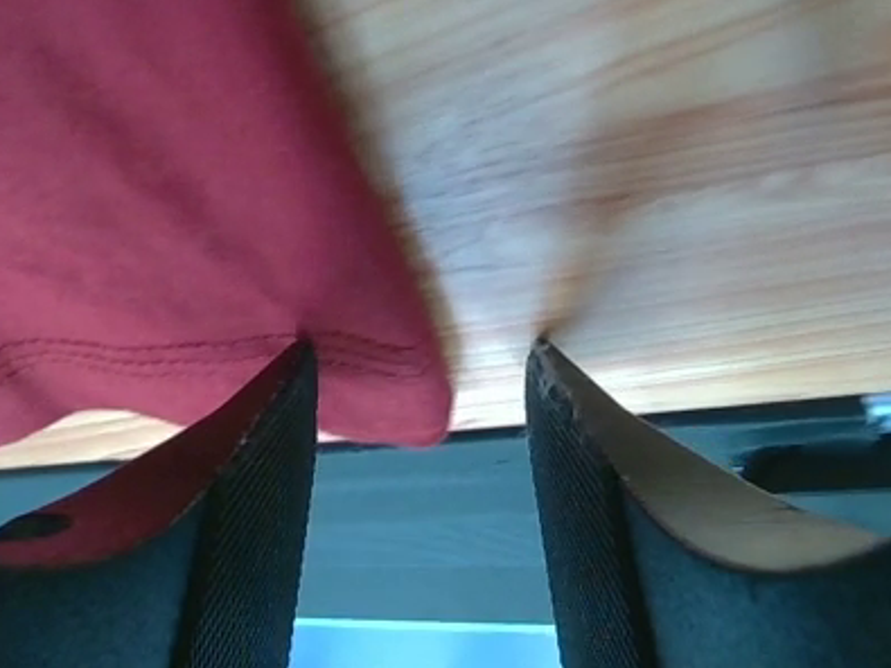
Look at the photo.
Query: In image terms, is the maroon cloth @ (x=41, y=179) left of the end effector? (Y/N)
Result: Y.
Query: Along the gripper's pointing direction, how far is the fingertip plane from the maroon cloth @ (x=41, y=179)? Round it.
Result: Around 1 cm.
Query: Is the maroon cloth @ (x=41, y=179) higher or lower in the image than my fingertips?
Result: Higher.
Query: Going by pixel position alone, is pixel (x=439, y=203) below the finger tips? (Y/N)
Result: N.
